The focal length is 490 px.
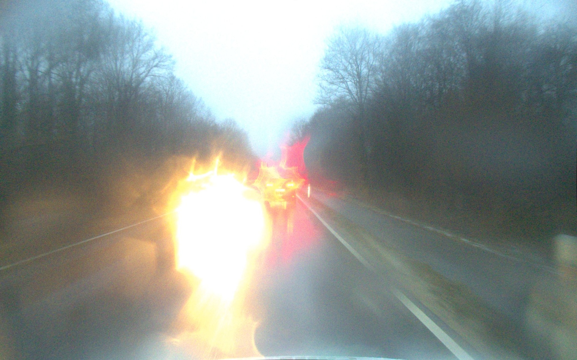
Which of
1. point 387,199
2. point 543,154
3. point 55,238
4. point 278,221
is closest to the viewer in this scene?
point 55,238

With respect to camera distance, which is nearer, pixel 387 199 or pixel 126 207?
pixel 126 207

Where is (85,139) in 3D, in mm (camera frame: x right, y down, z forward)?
(-11935, -2078, 27880)

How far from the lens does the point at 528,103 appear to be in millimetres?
21557

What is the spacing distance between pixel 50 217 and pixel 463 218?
1995cm

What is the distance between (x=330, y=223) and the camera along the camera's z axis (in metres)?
16.5

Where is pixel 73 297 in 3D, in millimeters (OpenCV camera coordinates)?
(-2913, 1519, 6419)

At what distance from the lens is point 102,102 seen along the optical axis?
25.1 metres

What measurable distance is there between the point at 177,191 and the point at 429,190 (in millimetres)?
31083

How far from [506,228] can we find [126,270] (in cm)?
1543

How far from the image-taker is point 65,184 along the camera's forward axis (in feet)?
114

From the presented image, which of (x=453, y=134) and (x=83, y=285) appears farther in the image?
(x=453, y=134)

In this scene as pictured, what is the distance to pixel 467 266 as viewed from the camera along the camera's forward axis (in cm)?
929

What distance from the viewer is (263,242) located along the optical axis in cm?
2528

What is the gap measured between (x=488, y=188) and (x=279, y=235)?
10474mm

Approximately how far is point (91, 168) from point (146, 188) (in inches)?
264

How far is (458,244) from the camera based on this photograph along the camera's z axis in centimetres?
1326

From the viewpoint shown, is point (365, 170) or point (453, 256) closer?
point (453, 256)

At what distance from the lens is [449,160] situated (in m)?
28.9

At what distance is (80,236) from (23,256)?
10.2 ft

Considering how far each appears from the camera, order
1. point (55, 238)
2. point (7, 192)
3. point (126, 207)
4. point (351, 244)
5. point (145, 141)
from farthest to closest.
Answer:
point (145, 141)
point (126, 207)
point (7, 192)
point (55, 238)
point (351, 244)

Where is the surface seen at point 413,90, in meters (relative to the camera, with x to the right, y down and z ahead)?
(6.41, -4.43, 25.96)

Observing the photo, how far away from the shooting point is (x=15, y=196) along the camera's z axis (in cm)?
1805
